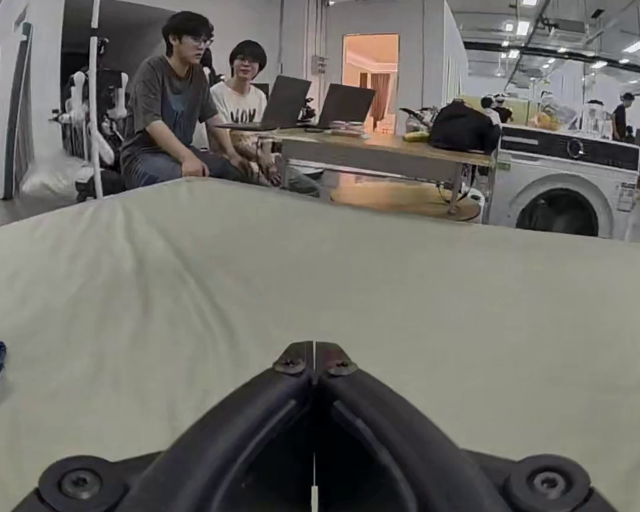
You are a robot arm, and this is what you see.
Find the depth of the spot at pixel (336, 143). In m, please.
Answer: 1.11 metres
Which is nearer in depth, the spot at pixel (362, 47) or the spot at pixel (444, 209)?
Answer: the spot at pixel (444, 209)
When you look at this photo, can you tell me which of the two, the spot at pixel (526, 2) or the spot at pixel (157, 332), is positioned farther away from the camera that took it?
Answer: the spot at pixel (526, 2)
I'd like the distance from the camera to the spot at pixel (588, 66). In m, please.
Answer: 5.11 metres
